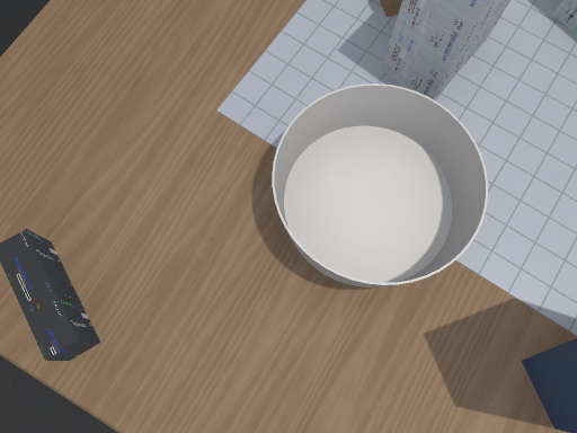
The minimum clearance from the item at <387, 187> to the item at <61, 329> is 14.0 centimetres.
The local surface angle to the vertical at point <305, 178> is 90 degrees.
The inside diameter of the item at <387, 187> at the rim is 13.2 centimetres.
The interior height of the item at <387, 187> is 4.6 centimetres.
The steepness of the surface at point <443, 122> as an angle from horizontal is 83 degrees.
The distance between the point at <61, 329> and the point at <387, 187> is 23.4 centimetres.
